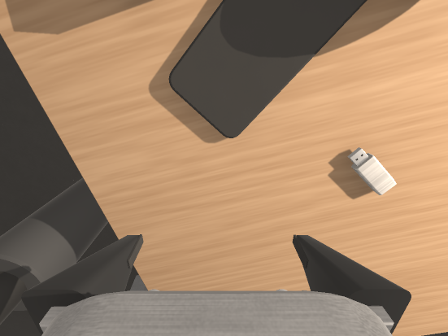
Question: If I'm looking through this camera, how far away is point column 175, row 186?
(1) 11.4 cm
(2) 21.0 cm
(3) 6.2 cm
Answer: 2

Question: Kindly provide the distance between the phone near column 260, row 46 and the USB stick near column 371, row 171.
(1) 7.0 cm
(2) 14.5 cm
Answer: 2

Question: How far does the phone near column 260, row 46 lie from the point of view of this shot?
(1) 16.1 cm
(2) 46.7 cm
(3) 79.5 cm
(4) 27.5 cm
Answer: 1

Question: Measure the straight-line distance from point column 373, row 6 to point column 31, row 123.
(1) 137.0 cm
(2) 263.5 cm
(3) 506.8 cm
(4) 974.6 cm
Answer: 1

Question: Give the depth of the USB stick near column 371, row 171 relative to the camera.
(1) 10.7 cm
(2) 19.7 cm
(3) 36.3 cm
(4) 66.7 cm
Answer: 2

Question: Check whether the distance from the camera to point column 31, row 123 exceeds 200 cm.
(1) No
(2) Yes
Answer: 1

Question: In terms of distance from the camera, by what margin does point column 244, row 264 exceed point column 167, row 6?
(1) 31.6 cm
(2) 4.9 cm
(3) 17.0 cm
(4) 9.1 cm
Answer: 4

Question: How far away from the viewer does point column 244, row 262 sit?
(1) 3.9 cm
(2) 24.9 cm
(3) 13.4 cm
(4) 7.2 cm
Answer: 2

